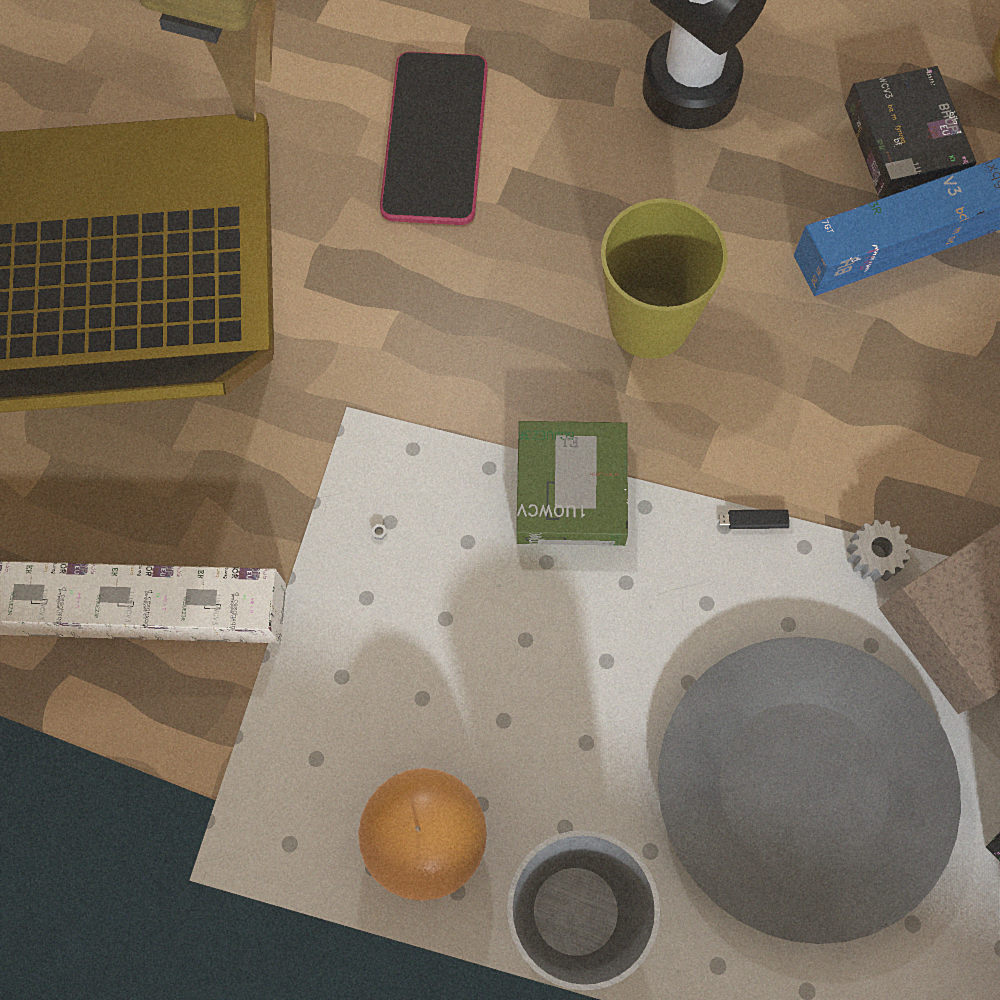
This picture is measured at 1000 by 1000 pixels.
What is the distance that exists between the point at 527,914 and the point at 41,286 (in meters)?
0.569

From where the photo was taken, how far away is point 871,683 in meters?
0.848

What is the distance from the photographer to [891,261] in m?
0.946

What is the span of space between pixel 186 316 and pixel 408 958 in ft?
2.549

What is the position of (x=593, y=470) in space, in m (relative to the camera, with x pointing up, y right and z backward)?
(0.020, 0.064, -0.884)

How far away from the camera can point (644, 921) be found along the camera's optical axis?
2.403 feet

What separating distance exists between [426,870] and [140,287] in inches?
18.71

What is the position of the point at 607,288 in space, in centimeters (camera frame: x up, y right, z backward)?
(14.2, 7.2, -86.9)

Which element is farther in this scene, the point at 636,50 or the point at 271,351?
the point at 636,50

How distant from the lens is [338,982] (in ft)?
4.522

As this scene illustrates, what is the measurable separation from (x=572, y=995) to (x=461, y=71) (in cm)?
93.9

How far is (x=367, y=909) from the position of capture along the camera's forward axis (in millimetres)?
822

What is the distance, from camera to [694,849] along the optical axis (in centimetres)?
81.6

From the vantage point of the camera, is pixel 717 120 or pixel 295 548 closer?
pixel 295 548

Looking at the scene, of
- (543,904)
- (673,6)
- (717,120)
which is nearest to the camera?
(543,904)

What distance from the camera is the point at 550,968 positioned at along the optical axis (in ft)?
2.373

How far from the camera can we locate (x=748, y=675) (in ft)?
2.794

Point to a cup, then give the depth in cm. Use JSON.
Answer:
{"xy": [660, 273], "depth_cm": 93.6}
